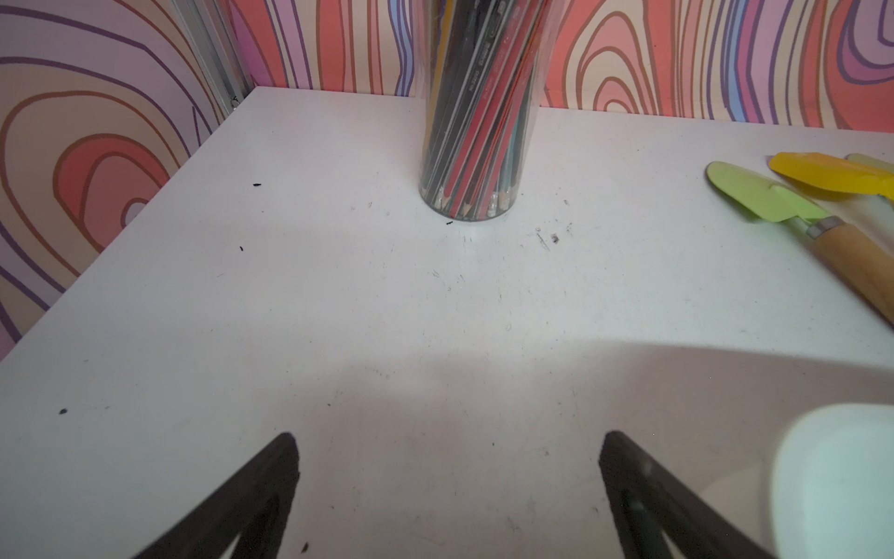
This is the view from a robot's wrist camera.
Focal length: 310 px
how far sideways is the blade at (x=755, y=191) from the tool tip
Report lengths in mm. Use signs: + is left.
-259

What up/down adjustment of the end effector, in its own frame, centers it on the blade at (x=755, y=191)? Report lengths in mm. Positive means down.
-29

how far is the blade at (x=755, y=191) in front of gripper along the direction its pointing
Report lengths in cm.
20.1

